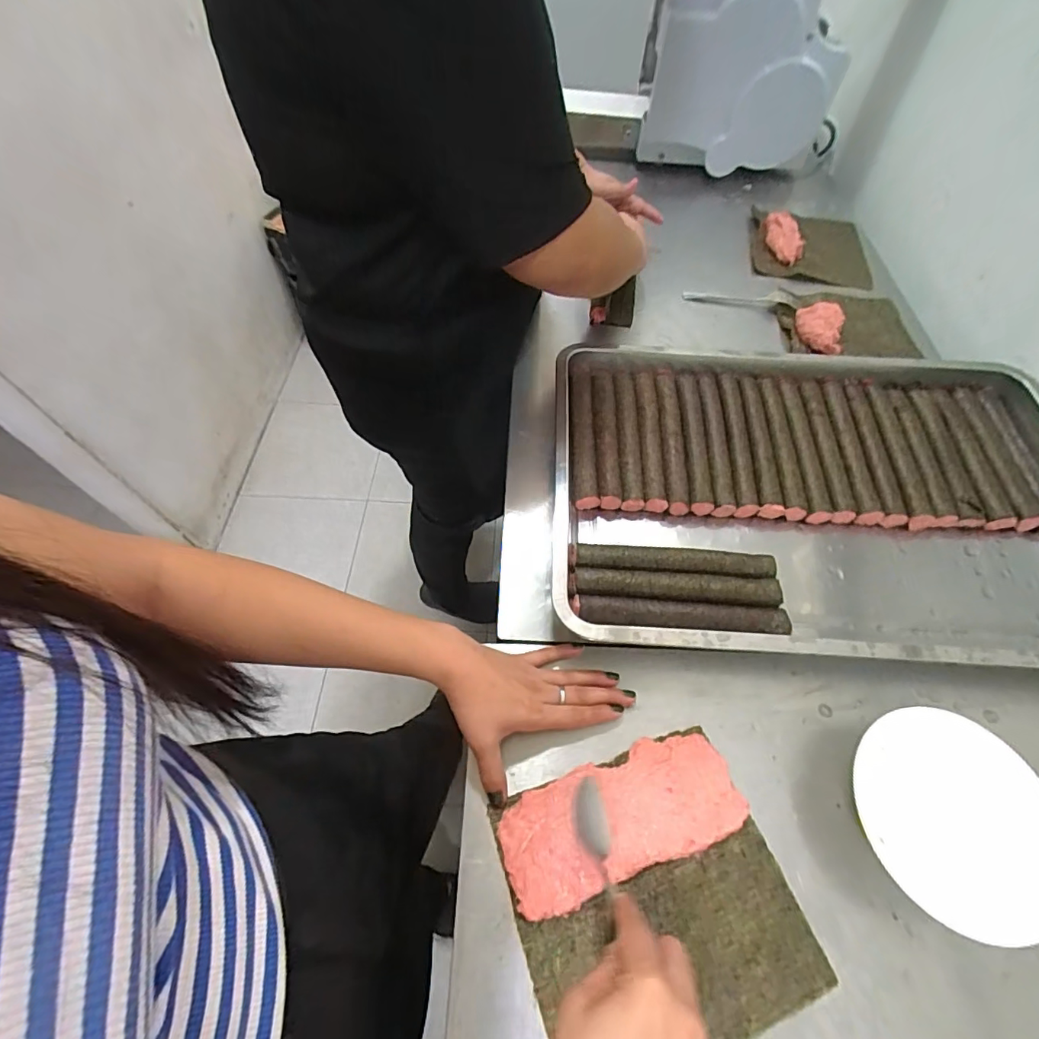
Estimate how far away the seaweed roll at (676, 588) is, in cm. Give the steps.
Opposite edges: (568, 581), (782, 593)
Physical size ≈ 21.2 cm
Apparent size = √((782 - 568)² + (593 - 581)²) = 214 px
Focal length ≈ 490 px
Distance from the camera = focal length × physical size / apparent size = 490 × 21.2 / 214 = 48.5 cm
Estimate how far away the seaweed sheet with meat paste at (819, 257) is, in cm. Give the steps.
Opposite edges: (749, 241), (866, 258)
Physical size ≈ 19.1 cm
Apparent size = √((866 - 749)² + (258 - 241)²) = 118 px
Distance from the camera = focal length × physical size / apparent size = 490 × 19.1 / 118 = 79.3 cm
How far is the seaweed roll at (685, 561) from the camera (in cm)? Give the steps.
Opposite edges: (568, 555), (777, 567)
Physical size ≈ 21.5 cm
Apparent size = √((777 - 568)² + (567 - 555)²) = 209 px
Distance from the camera = focal length × physical size / apparent size = 490 × 21.5 / 209 = 50.4 cm
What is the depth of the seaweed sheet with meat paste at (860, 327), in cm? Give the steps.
Opposite edges: (770, 310), (921, 357)
Physical size ≈ 23.0 cm
Apparent size = √((921 - 770)² + (357 - 310)²) = 158 px
Distance from the camera = focal length × physical size / apparent size = 490 × 23.0 / 158 = 71.3 cm
